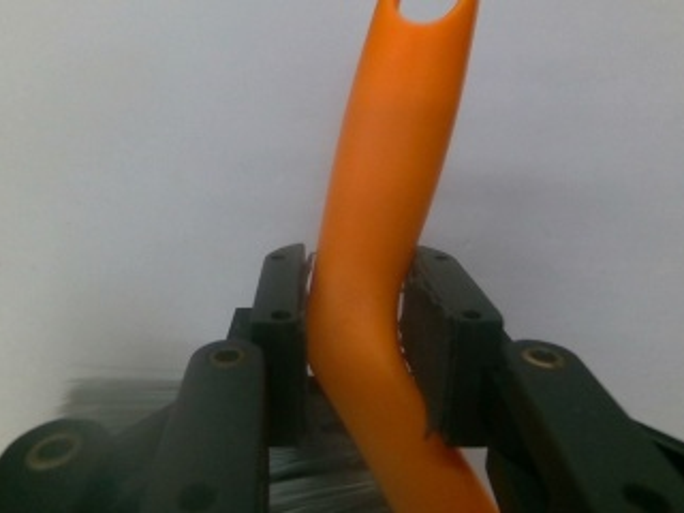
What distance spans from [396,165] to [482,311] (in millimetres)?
27

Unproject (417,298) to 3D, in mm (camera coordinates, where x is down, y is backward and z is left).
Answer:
(7, -84, -13)

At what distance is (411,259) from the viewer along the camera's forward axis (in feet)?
0.279

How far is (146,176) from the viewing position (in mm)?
182

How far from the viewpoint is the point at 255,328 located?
73 mm

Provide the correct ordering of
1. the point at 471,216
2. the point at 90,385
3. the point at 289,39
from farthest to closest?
the point at 289,39, the point at 471,216, the point at 90,385

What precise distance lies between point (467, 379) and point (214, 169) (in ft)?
0.457

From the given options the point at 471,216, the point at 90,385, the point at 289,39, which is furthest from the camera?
the point at 289,39

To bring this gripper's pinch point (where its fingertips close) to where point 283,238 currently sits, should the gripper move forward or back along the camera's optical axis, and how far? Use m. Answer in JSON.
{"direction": "forward", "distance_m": 0.049}

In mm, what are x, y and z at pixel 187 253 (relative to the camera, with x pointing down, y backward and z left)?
(-1, -161, 55)

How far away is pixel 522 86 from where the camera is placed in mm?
196

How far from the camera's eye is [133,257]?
161 mm

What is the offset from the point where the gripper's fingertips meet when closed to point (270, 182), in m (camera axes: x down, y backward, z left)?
(-0.034, -0.063, 0.029)

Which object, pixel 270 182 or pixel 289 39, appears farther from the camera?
pixel 289 39

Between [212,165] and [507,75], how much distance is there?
0.129 metres

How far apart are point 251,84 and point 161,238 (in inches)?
3.45

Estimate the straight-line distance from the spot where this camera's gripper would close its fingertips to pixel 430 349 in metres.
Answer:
0.037

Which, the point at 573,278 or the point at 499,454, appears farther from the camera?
the point at 573,278

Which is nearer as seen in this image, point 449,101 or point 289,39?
point 449,101

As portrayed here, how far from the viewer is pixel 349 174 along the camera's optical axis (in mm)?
79

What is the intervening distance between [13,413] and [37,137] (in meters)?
0.127

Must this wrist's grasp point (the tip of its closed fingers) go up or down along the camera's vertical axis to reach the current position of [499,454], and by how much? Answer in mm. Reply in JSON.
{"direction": "down", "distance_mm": 23}

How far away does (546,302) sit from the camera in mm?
144

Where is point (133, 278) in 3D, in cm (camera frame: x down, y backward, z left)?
(0.8, -15.6, 7.2)

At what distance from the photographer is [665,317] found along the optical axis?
0.457ft

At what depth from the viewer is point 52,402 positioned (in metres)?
0.134
